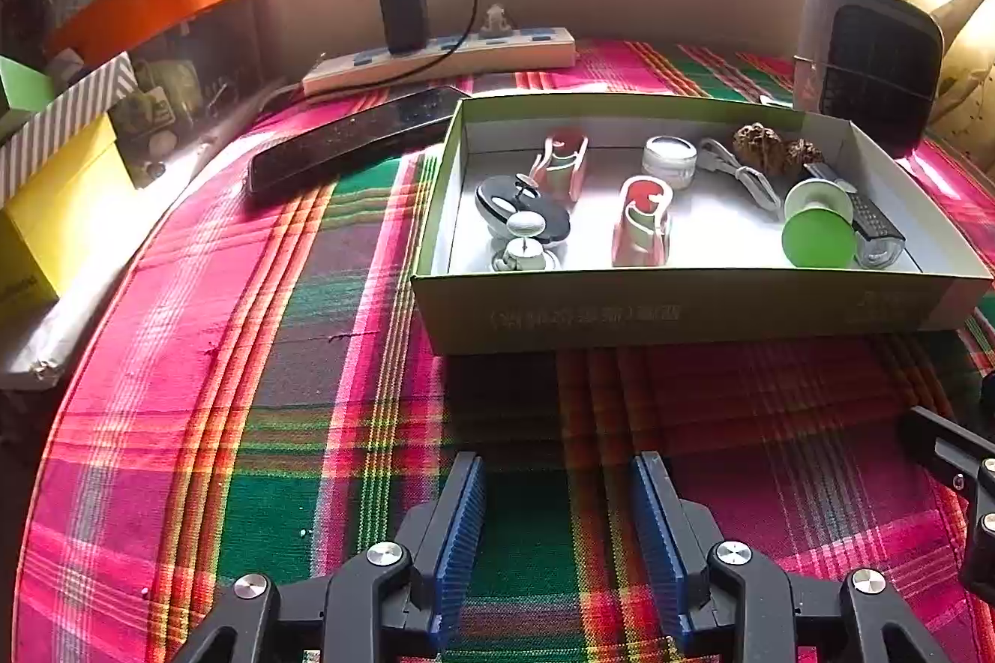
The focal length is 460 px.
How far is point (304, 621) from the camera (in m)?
0.06
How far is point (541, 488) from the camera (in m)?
0.13
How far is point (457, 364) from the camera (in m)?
0.15
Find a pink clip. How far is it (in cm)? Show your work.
Pixel: (641, 229)
Edges: (617, 219), (668, 224)
Apparent size = sqrt((668 - 617)**2 + (224 - 219)**2) = 51 px
Actual size ~ 2.0 cm
Depth = focal length * actual size / apparent size = 460 * 2.0 / 51 = 18.0 cm
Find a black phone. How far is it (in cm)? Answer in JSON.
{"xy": [404, 124], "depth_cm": 25.9}
